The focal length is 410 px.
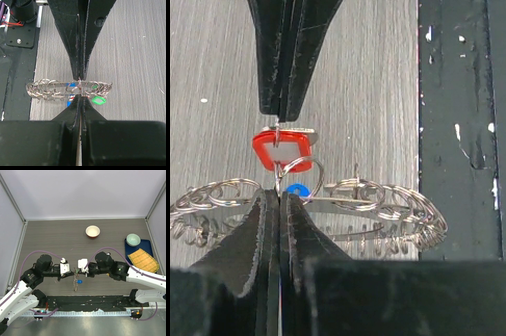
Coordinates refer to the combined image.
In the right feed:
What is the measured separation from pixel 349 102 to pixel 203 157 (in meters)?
0.136

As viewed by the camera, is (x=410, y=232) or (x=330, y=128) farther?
(x=330, y=128)

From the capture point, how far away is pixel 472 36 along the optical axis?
374mm

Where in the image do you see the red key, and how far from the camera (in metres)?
[281,151], 0.156 metres

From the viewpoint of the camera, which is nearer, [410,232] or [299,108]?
[299,108]

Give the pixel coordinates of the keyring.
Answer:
(392,210)

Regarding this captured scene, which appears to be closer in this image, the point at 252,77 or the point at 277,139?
the point at 277,139

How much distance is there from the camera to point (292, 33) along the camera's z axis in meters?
0.110

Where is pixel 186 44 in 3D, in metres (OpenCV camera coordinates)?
(-0.145, -0.118, 0.371)

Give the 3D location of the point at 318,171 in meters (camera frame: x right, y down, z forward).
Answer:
(-0.017, 0.003, 0.340)

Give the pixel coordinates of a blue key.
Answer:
(298,193)

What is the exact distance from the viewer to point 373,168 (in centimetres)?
34.3

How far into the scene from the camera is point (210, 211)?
6.91 inches

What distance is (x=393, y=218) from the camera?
7.33 inches

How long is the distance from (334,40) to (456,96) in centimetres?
11.9

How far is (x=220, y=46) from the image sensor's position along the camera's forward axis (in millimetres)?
371

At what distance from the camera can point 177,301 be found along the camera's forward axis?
31 mm

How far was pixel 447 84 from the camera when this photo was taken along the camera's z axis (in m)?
0.362

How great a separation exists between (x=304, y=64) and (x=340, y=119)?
0.777ft

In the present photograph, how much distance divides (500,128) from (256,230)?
0.297m
